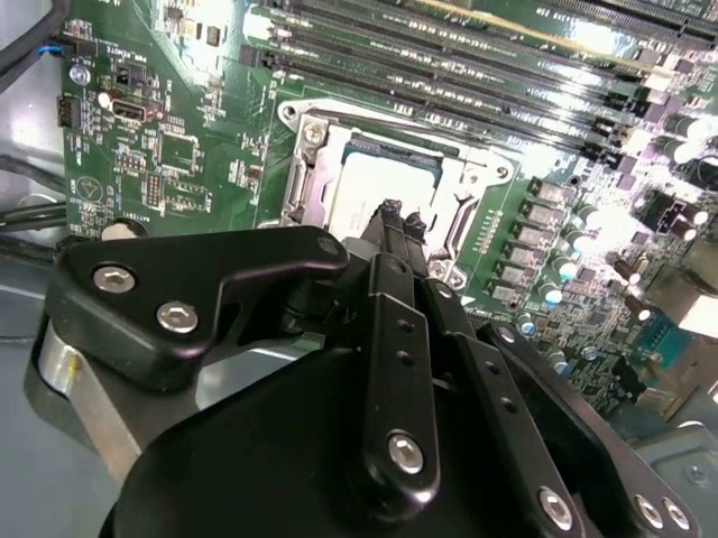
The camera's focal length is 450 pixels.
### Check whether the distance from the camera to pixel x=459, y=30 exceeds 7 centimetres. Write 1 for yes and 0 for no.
1

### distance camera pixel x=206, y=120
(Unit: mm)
Its depth is about 189 millimetres.

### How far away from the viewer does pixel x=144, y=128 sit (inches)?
The camera is 7.6 inches from pixel x=144, y=128.

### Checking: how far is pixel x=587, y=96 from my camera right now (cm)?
17.5 centimetres, roughly.

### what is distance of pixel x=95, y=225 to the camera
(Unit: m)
Approximately 0.214 metres.

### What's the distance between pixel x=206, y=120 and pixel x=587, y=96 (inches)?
6.1 inches

